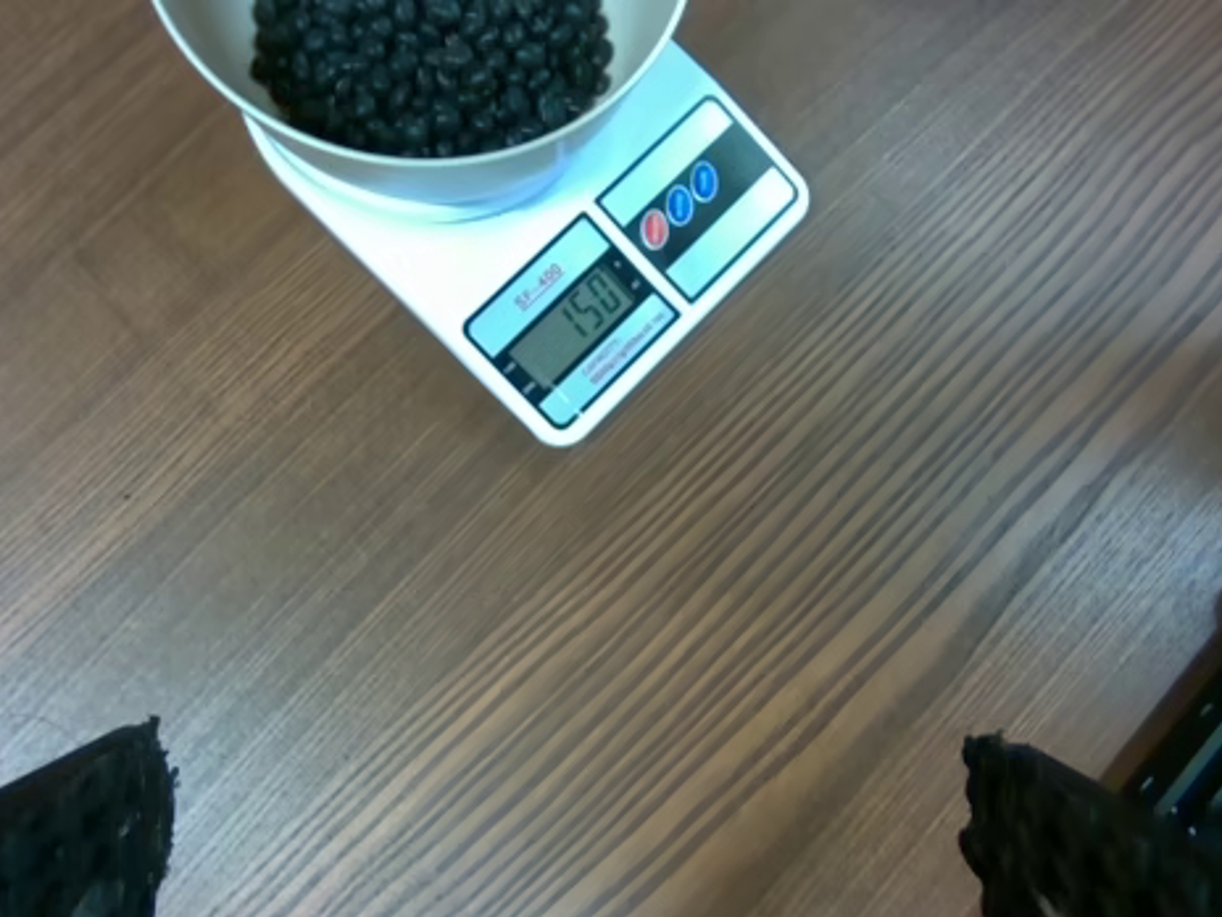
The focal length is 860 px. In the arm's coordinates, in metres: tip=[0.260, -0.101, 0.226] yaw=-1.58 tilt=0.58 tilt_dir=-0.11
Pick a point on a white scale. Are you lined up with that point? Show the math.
White scale: pixel (564, 288)
Going straight down, the gripper lands at: (546, 636)
Offset right in the picture ~ 0.005 m
Offset up in the picture ~ 0.133 m
Picture right, in the arm's axes = (cos(yaw), sin(yaw)) = (cos(-1.58), sin(-1.58)) = (-0.009, -1.000)
Picture up, in the arm's axes = (-sin(yaw), cos(yaw)) = (1.000, -0.009)
Move = offset right * picture right + offset up * picture up = 0.005 * (-0.009, -1.000) + 0.133 * (1.000, -0.009) = (0.133, -0.006) m
Goal = tip + move = (0.260, -0.101) + (0.133, -0.006) = (0.393, -0.107) m
Distance to move = sqrt(0.133**2 + (-0.006)**2) = 0.133 m
Lined up (within 0.02 m)? 0.133 >= 0.02, so no
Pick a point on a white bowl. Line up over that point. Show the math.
White bowl: pixel (483, 180)
Going straight down, the gripper lands at: (546, 636)
Offset right in the picture ~ -0.023 m
Offset up in the picture ~ 0.147 m
Picture right, in the arm's axes = (cos(yaw), sin(yaw)) = (cos(-1.58), sin(-1.58)) = (-0.009, -1.000)
Picture up, in the arm's axes = (-sin(yaw), cos(yaw)) = (1.000, -0.009)
Move = offset right * picture right + offset up * picture up = -0.023 * (-0.009, -1.000) + 0.147 * (1.000, -0.009) = (0.147, 0.022) m
Goal = tip + move = (0.260, -0.101) + (0.147, 0.022) = (0.407, -0.079) m
Distance to move = sqrt(0.147**2 + 0.022**2) = 0.149 m
Lined up already (within 0.02 m)? 0.149 >= 0.02, so no
